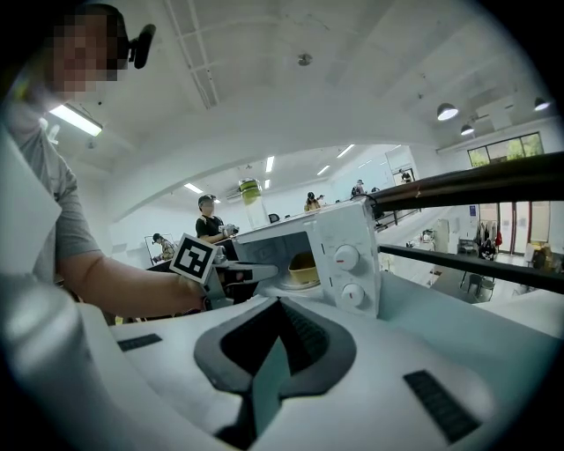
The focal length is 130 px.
Is the spot at pixel (241,154) less than 4.7 meters out from the lens? Reply YES or NO.
Answer: YES.
Is the control knobs @ (352,295) less than 0.15 meters out from the lens? Reply YES or NO.
Answer: NO.
Is the spot at pixel (286,144) less than 3 meters out from the lens? Reply YES or NO.
Answer: YES.
Is the spot at pixel (288,232) less than 0.2 meters out from the lens? Reply YES or NO.
Answer: NO.
